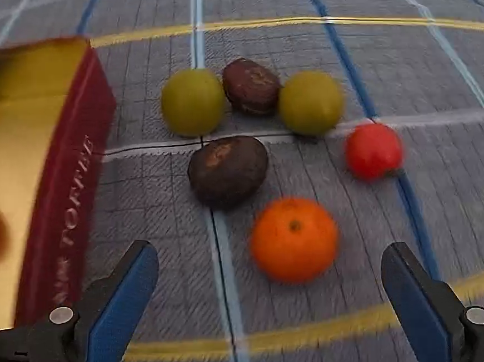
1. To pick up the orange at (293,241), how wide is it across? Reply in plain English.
The orange at (293,241) is approximately 3.7 cm in width.
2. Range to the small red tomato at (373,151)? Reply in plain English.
Measured from the camera, the small red tomato at (373,151) is 16.4 cm away.
